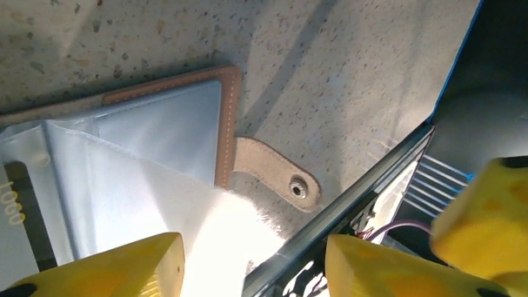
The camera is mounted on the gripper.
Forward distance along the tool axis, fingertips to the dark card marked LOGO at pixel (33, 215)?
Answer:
around 0.7 centimetres
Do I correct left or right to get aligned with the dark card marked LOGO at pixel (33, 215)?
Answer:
left
